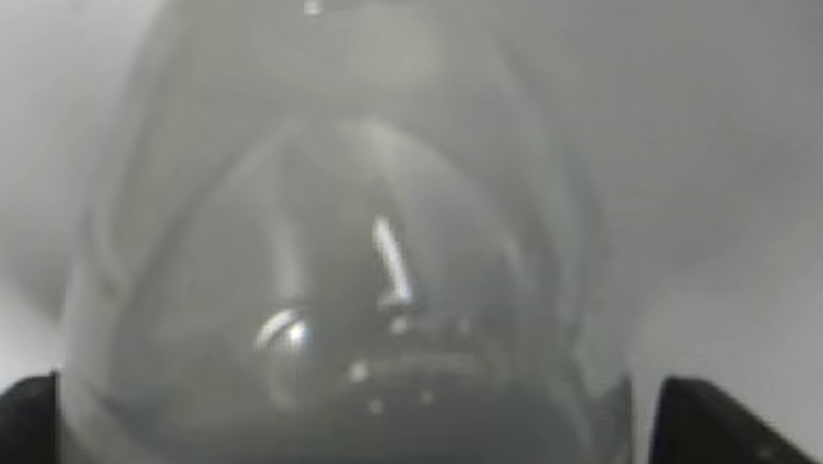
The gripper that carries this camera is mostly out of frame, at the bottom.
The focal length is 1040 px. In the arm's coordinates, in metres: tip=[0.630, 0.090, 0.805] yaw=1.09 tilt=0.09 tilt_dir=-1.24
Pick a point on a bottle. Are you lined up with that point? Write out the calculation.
Bottle: pixel (339, 341)
Going straight down, the gripper lands at: (362, 398)
Error right in the picture ~ -0.003 m
Error up in the picture ~ 0.005 m
Picture right, in the arm's axes = (cos(yaw), sin(yaw)) = (cos(1.09), sin(1.09)) = (0.462, 0.887)
Picture up, in the arm's axes = (-sin(yaw), cos(yaw)) = (-0.887, 0.462)
Move = error right * picture right + error up * picture up = -0.003 * (0.462, 0.887) + 0.005 * (-0.887, 0.462) = (-0.006, 0.000) m
Target = tip + move = (0.630, 0.090) + (-0.006, 0.000) = (0.624, 0.090) m
Length of the move = sqrt((-0.006)**2 + 0.000**2) = 0.006 m
Lined up (within 0.02 m)? 0.006 < 0.02, so yes
